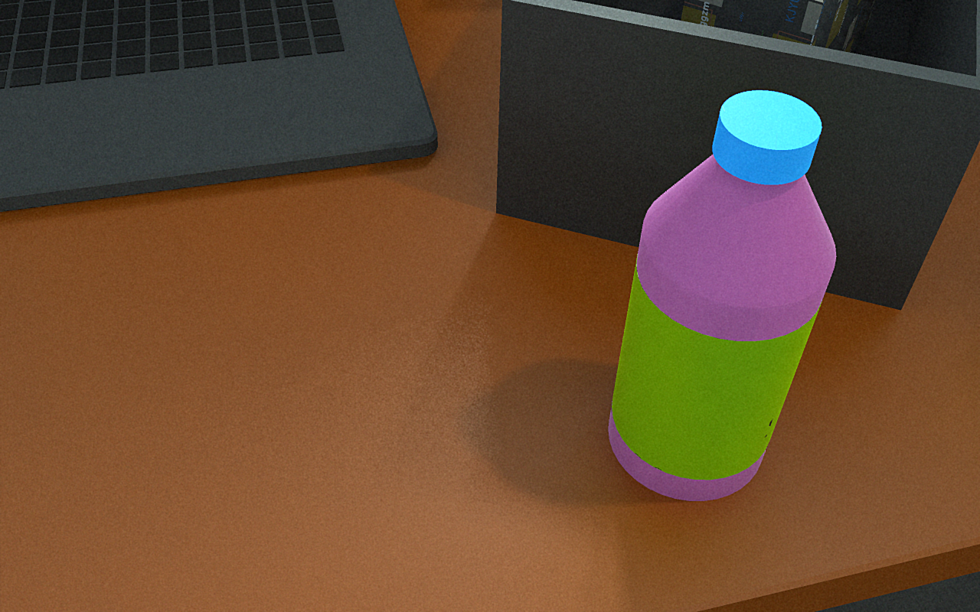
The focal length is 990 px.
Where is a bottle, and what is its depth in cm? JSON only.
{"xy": [722, 304], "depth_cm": 31.2}
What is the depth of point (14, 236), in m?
0.489
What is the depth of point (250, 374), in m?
0.431
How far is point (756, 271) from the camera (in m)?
0.307
